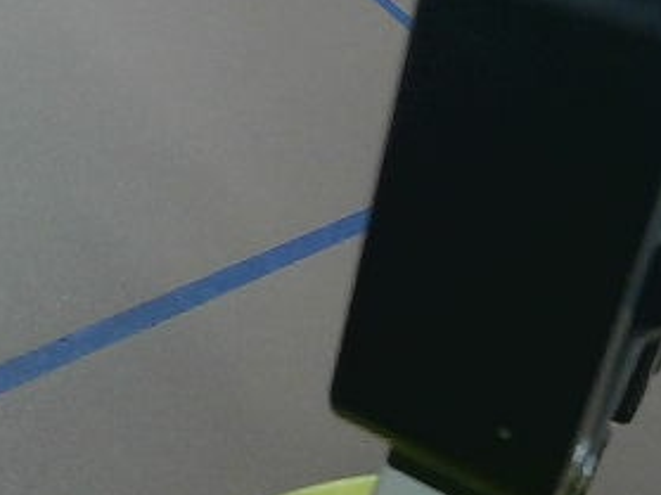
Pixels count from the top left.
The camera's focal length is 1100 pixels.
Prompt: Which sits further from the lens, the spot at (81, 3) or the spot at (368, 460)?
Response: spot at (81, 3)

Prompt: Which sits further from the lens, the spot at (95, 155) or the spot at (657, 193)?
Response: spot at (95, 155)

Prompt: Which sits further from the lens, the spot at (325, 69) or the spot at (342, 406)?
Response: spot at (325, 69)

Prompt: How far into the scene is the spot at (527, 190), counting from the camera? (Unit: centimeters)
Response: 9.9

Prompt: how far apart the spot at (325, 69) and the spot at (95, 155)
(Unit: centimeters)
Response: 13.9

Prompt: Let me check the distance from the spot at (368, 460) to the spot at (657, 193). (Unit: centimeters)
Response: 29.6

